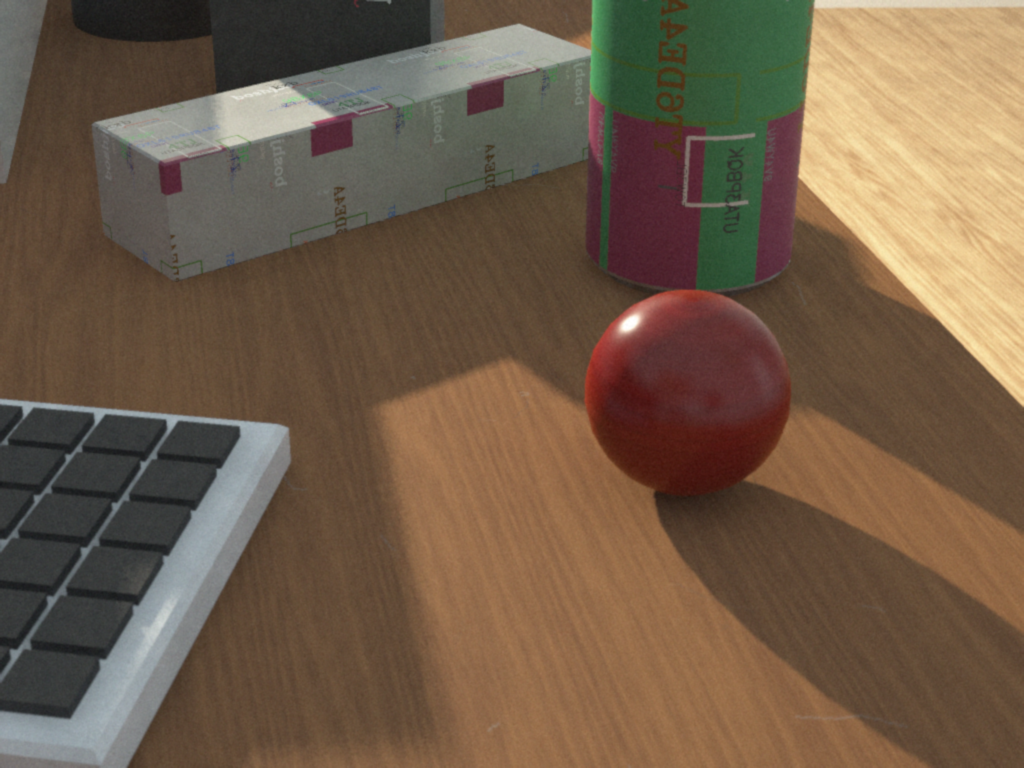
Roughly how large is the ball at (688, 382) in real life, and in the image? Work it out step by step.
Actual span ≈ 5.0 cm
Endpoints: (688, 290), (688, 495)
Span in the image = 495 - 290 = 205 px
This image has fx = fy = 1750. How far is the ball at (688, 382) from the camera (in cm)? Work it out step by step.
Distance = focal length · actual span / span in the image = 1750 · 5.0 / 205 = 42.7 cm
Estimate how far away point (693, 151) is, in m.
0.512
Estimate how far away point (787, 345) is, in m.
0.512
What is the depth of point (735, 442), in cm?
41.2
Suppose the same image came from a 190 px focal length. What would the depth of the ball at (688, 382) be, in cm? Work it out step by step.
Distance = focal length · actual span / span in the image = 190 · 5.0 / 205 = 4.6 cm
